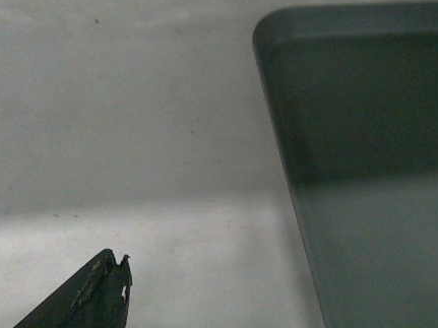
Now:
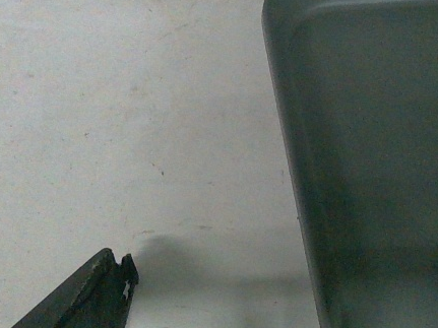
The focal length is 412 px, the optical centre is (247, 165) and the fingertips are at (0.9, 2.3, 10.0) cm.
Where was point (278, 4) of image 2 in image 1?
[262, 35]
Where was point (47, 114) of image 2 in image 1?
[114, 100]
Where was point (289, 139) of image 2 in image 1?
[271, 112]
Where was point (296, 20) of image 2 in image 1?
[273, 45]
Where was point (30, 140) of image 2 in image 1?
[105, 115]
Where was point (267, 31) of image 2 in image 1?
[257, 51]
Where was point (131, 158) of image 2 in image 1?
[172, 125]
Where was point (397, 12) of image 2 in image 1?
[340, 41]
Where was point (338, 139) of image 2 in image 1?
[302, 115]
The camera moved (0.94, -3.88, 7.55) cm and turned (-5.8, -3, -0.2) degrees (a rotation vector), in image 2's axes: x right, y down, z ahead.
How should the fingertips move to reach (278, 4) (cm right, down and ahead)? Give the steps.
In image 1: (262, 35)
Lens distortion: small
Without the rotation = (262, 35) rotated by (5.8, 3, 0.2) degrees = (285, -13)
Disparity in y = -13 - 4 = -17 px
Pixels from centre = -13 - 165 = -178 px
Depth = (focal length * move down - pixels from centre * move ahead) / disparity = (412 * (-3.88) - (-178) * 7.55) / (-17) = (-1598.56 - (-1343.9)) / (-17) = -254.66 / (-17) = 15.0 cm
Right of the camera = (x - centre x) * depth / focal length = (278 - 247) * 15.0 / 412 = 1.1 cm
Down from the camera = (y - centre y) * depth / focal length = (4 - 165) * 15.0 / 412 = -5.9 cm
From the fingertips = (right, down, depth) - fingertips = (1.1, -5.9, 15.0) - (0.9, 2.3, 10.0) = (0.2, -8.2, 5.0) cm
Between the fingers? no
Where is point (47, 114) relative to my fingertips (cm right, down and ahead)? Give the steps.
In image 1: (114, 100)
Lens distortion: small
Without the rotation = (114, 100) rotated by (5.8, 3, 0.2) degrees = (135, 57)
Disparity in x = 135 - 47 = 88 px
Pixels from centre = 135 - 247 = -112 px
Depth = (focal length * move right - pixels from centre * move ahead) / disparity = (412 * 0.94 - (-112) * 7.55) / 88 = (387.28 - (-845.6)) / 88 = 1232.88 / 88 = 14.0 cm
Right of the camera = (x - centre x) * depth / focal length = (47 - 247) * 14.0 / 412 = -6.8 cm
Down from the camera = (y - centre y) * depth / focal length = (114 - 165) * 14.0 / 412 = -1.7 cm
From the fingertips = (right, down, depth) - fingertips = (-6.8, -1.7, 14.0) - (0.9, 2.3, 10.0) = (-7.7, -4.0, 4.0) cm
Between the fingers? no
